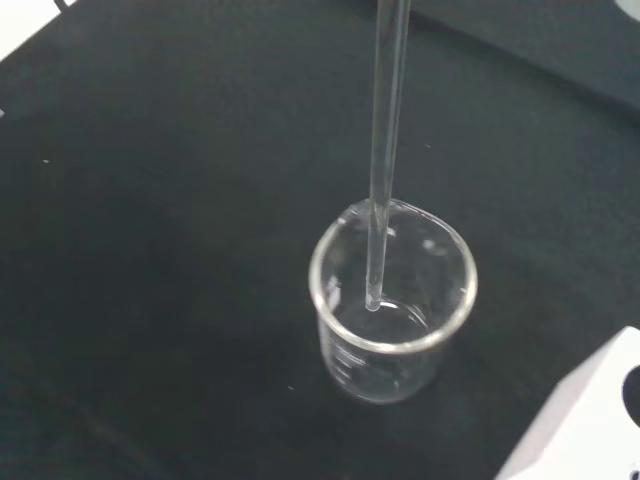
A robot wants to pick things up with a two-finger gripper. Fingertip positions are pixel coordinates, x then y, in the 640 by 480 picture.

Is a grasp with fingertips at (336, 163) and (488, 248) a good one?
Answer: No

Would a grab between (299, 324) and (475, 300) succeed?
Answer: Yes

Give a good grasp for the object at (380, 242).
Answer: [[291, 281], [486, 320]]

